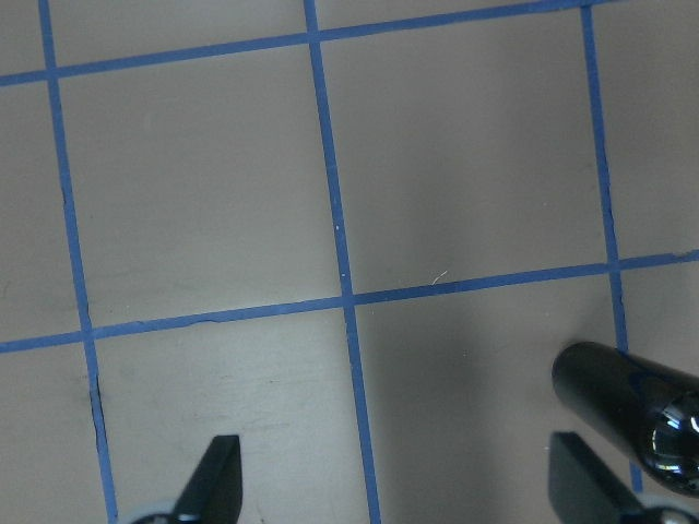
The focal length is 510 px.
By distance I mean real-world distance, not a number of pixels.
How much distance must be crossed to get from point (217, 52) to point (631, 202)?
39.7 centimetres

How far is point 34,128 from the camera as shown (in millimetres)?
461

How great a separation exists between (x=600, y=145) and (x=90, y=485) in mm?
561

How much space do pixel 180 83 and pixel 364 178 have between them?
187mm

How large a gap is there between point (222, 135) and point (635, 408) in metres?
0.389

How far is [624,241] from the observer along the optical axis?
45.5 centimetres

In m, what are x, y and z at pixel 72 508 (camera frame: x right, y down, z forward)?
(-0.262, 0.230, 0.468)

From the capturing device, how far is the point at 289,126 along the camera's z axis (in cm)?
45.7

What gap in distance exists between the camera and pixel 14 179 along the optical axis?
1.516 ft

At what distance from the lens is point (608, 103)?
0.452 m

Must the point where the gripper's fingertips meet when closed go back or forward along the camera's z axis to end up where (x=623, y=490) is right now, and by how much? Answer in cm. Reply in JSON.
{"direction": "back", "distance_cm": 4.8}

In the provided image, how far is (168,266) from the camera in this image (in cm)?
46.2

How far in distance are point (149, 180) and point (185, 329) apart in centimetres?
14.0

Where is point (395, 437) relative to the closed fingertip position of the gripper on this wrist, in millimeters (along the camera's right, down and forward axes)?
(26, 103, 302)

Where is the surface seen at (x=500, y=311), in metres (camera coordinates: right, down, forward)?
(0.133, 0.046, 0.458)

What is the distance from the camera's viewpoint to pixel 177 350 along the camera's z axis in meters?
0.464

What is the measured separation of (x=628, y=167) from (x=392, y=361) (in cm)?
27.5

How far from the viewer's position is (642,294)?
17.95 inches

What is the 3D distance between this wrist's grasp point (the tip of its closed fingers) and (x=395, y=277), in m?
0.303

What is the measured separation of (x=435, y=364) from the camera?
0.460 metres

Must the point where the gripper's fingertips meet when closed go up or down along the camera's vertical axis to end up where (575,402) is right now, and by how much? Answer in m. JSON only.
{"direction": "down", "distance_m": 0.055}

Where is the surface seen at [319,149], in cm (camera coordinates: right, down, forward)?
(-3.1, -10.2, 45.7)
